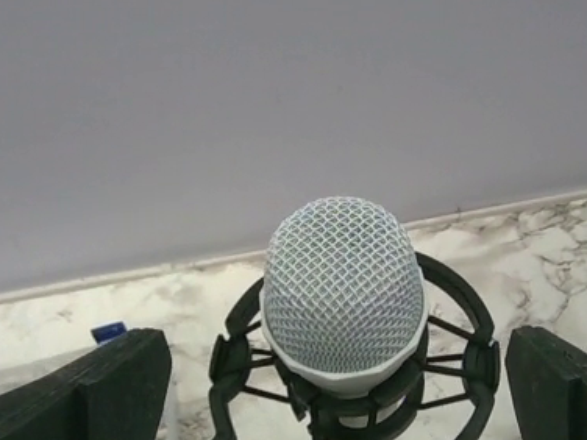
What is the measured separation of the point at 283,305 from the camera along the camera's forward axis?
158 mm

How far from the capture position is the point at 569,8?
0.42 m

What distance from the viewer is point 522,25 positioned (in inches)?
16.75

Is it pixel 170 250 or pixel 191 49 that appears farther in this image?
pixel 170 250

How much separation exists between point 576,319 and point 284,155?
0.28m

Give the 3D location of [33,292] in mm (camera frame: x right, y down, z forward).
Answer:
(-239, 68, 591)

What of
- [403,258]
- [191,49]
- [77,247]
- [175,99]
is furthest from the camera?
[77,247]

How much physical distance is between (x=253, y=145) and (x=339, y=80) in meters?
0.09

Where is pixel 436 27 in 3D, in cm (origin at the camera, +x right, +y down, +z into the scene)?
(9.8, -13.1, 41.9)

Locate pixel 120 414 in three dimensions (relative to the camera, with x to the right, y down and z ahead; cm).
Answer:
(-3.4, 3.8, 12.1)

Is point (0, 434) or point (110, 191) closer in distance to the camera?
point (0, 434)

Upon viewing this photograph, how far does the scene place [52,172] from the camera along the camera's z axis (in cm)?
48.4

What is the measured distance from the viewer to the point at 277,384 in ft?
1.65

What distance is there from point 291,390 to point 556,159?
44.1 cm

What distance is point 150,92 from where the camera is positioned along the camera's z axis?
0.43 m

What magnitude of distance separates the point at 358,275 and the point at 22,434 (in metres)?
0.09

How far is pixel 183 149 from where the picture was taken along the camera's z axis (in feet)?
1.58

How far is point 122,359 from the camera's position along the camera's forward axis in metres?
0.12

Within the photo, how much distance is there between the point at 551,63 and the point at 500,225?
0.544 ft

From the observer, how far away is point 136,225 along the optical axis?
0.55m

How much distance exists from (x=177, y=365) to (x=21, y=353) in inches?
5.55

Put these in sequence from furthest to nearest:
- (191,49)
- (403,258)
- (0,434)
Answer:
1. (191,49)
2. (403,258)
3. (0,434)

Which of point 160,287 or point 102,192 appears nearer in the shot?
point 102,192
